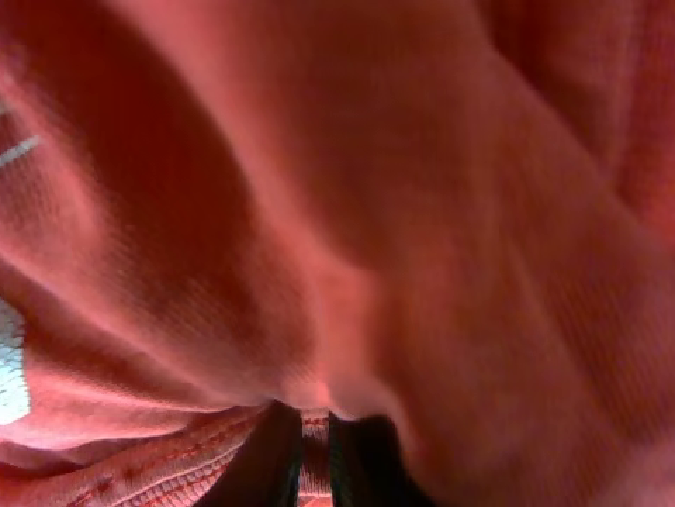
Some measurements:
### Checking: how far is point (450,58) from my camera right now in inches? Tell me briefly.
The depth is 3.0 in.

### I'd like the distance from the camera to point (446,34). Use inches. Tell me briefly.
Roughly 2.9 in from the viewpoint.

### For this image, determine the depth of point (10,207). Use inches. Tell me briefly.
About 3.3 in.

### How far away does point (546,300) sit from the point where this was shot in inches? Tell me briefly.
I'd estimate 3.3 in.

